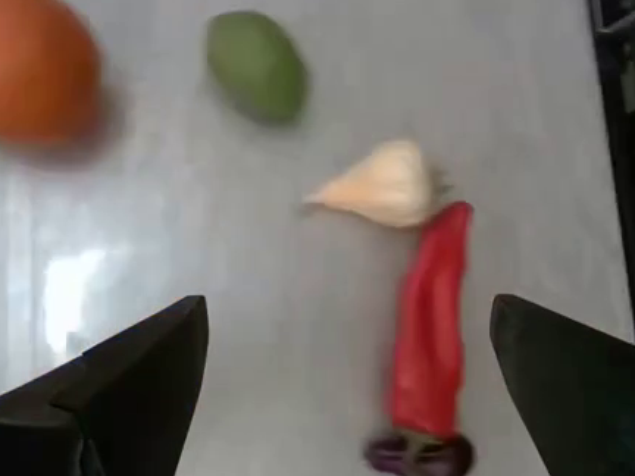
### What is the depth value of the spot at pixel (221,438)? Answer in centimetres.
23.6 centimetres

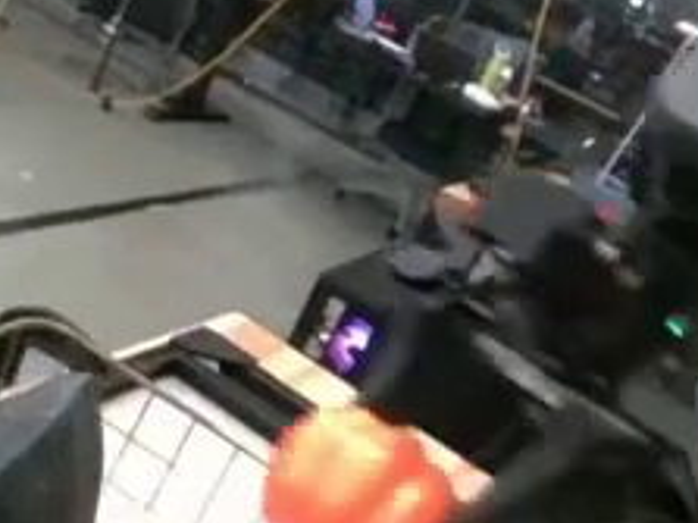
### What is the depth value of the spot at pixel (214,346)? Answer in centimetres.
90.3 centimetres

